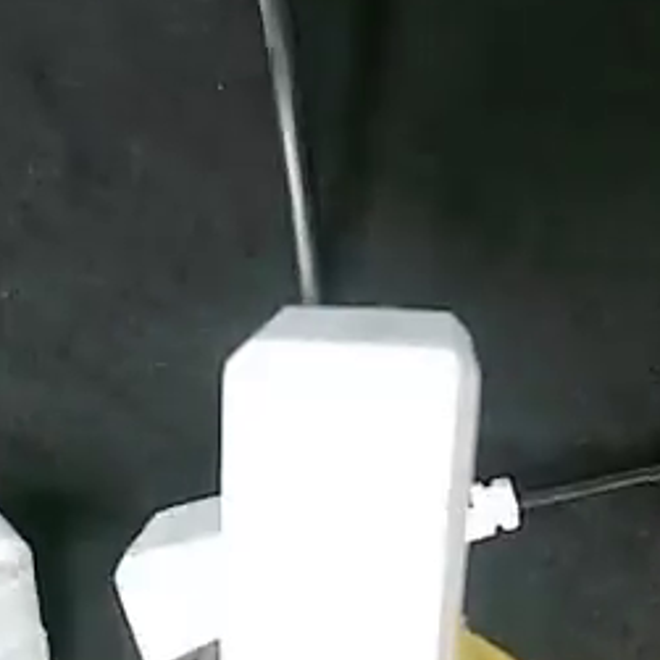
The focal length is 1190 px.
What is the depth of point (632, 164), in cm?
18.1
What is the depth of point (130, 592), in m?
0.19
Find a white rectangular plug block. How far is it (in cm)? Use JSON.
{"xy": [343, 574], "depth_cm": 11.4}
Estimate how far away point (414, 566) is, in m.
0.11
